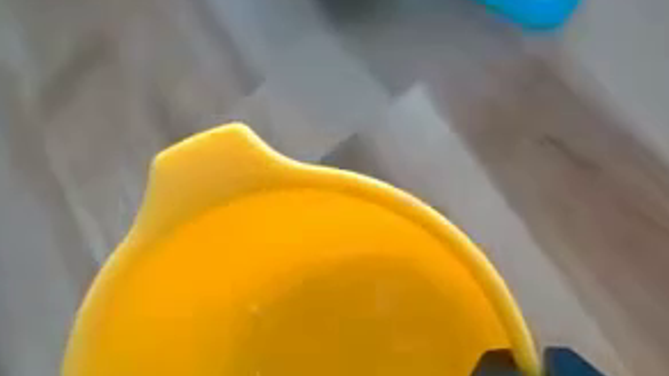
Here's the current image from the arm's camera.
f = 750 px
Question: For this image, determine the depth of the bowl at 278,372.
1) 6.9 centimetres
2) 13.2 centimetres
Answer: 2)

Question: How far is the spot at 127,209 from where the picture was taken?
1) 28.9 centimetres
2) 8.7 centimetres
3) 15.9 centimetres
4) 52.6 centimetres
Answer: 1)

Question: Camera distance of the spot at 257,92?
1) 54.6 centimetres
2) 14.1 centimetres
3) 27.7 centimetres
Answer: 3)

